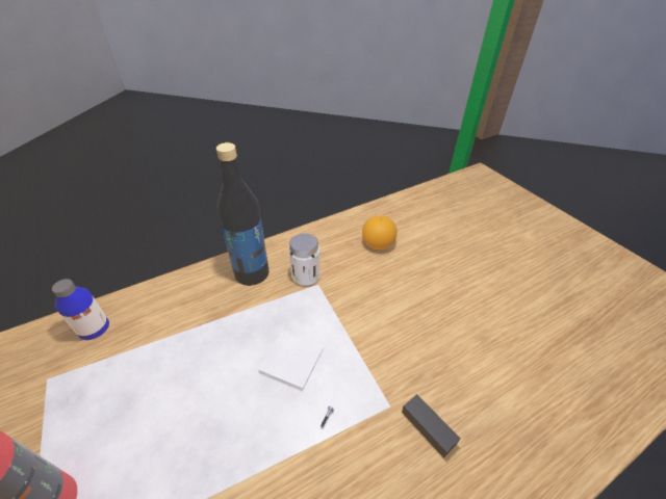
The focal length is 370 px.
Operator: Roughly how far is the bottle at (79, 310) from the spot at (75, 227) in the actual scene?
Robot: 1.77 meters
Operator: How much further away from here is the spot at (496, 360) than the block at (431, 425)?
Robot: 0.11 meters
Operator: How far from the camera would you say the bottle at (79, 310) is?
Robot: 0.63 meters
Operator: what's the real distance the spot at (333, 298) to the block at (431, 425)
Robot: 0.30 meters
Operator: Estimate how far from the lens the spot at (333, 298) is.
Robot: 0.76 meters
Operator: What's the distance to the jar at (305, 259) from the camera position?
Robot: 0.73 meters
